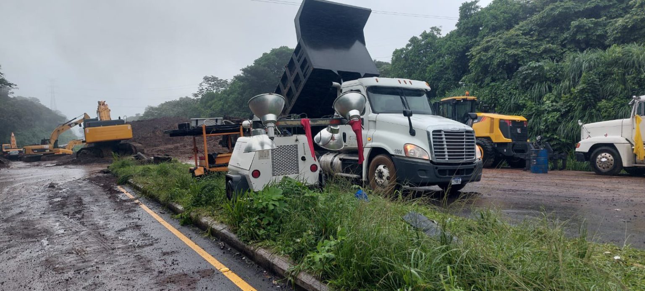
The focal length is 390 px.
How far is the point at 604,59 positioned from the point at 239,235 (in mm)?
17853

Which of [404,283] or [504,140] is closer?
[404,283]

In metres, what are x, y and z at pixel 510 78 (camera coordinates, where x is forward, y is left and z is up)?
(21.12, -10.22, 3.64)

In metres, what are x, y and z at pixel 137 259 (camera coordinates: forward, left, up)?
(4.97, 2.37, -1.45)

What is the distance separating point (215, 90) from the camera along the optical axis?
6038cm

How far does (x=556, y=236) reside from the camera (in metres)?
3.46

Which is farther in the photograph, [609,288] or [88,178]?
[88,178]

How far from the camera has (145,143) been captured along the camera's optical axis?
112 ft

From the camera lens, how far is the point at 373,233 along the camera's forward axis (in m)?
3.76

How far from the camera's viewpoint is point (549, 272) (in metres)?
2.88

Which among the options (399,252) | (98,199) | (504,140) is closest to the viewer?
(399,252)

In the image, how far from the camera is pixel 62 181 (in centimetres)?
1482

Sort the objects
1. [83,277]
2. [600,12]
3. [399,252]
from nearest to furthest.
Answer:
[399,252], [83,277], [600,12]

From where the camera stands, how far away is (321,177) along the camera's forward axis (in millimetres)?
6898

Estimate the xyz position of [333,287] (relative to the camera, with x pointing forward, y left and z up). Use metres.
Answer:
(3.50, -0.10, -1.27)

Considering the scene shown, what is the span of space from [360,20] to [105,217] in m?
7.71

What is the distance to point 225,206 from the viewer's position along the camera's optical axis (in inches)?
240

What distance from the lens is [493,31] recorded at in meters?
24.3

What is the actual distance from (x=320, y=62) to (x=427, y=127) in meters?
3.24

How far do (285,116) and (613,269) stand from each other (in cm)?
686

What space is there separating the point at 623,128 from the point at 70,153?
38.2 m

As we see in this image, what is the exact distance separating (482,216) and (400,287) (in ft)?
6.17

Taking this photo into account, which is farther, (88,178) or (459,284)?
(88,178)
